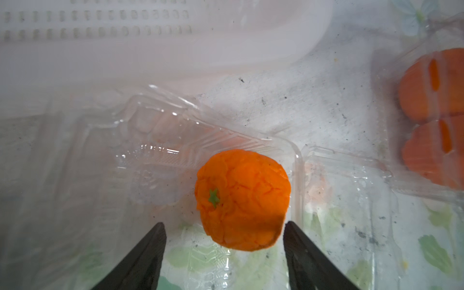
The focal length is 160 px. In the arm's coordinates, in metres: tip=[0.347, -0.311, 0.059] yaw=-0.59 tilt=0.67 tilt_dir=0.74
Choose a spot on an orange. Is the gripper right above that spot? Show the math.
Orange: pixel (242, 199)
Going straight down, the gripper lands at: (227, 232)
Offset right in the picture: about 0.007 m
Offset up in the picture: about 0.018 m
Picture right, in the arm's axes = (cos(yaw), sin(yaw)) = (cos(-0.59), sin(-0.59)) = (0.831, -0.556)
Picture up, in the arm's axes = (-sin(yaw), cos(yaw)) = (0.556, 0.831)
Move = offset right * picture right + offset up * picture up = 0.007 * (0.831, -0.556) + 0.018 * (0.556, 0.831) = (0.016, 0.011) m
Goal = tip + move = (0.347, -0.311) + (0.016, 0.011) = (0.363, -0.300) m
Distance to move = sqrt(0.016^2 + 0.011^2) = 0.019 m
Lined up (within 0.02 m)? 0.019 < 0.02, so yes
